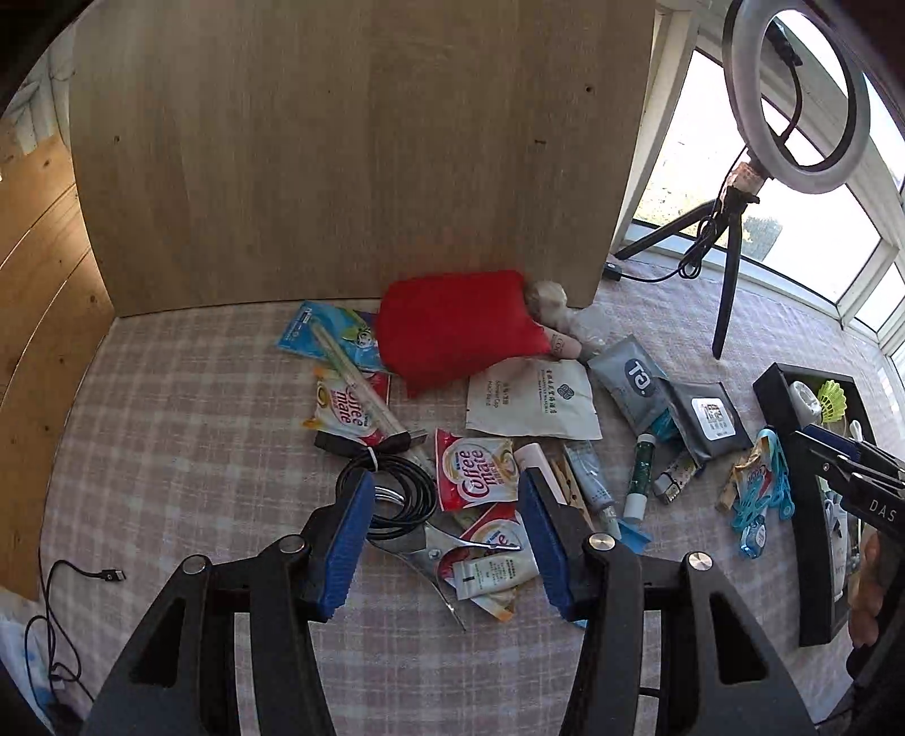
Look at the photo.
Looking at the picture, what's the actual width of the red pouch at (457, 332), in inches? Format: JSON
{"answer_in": 4.5}

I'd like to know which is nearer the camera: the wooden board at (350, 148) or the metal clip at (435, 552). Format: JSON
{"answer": "metal clip"}

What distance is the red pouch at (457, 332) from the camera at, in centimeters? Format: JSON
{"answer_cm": 24.1}

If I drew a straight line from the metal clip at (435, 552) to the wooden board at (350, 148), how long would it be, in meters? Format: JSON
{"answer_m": 0.279}

